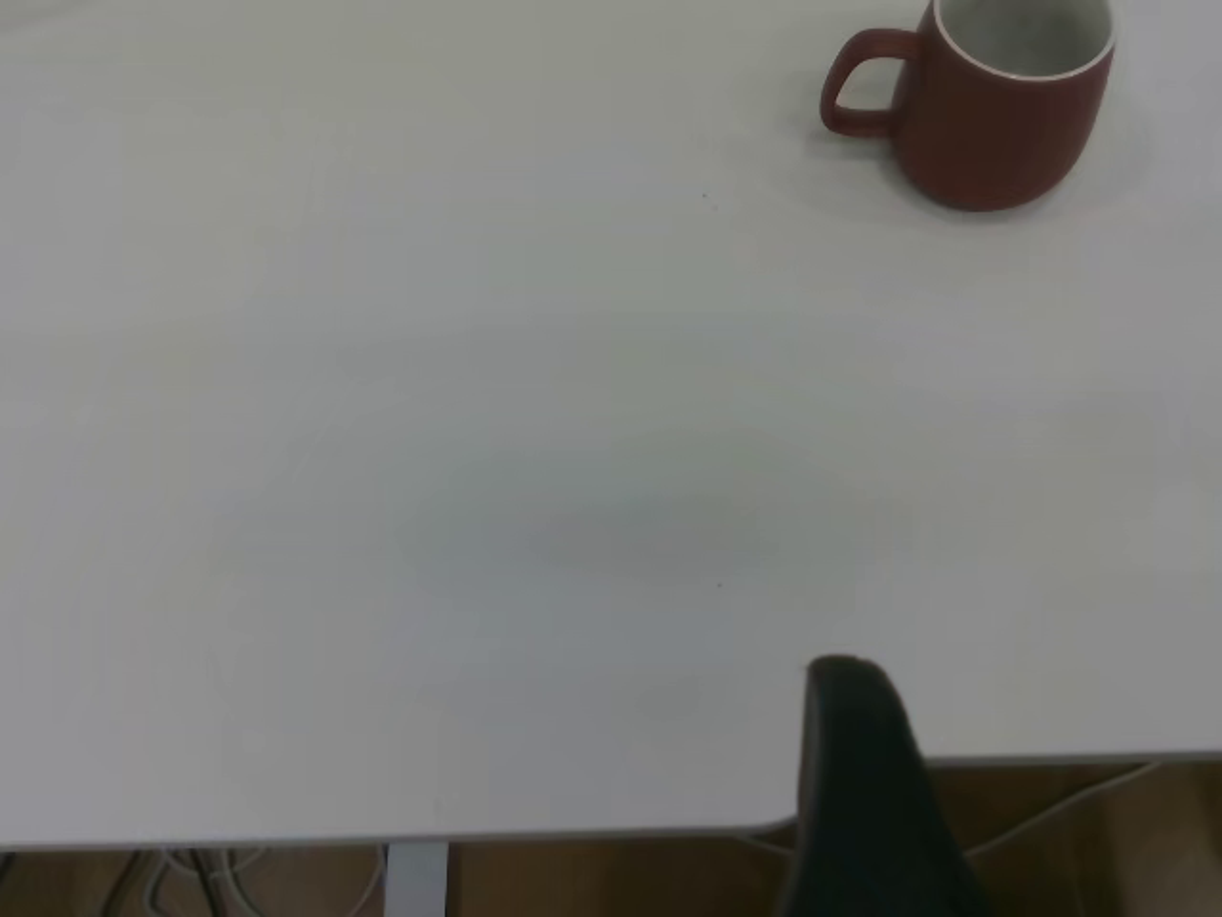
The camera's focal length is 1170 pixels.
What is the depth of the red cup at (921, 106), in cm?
50.1
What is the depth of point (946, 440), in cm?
48.3
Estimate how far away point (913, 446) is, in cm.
48.2
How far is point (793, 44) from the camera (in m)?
0.576
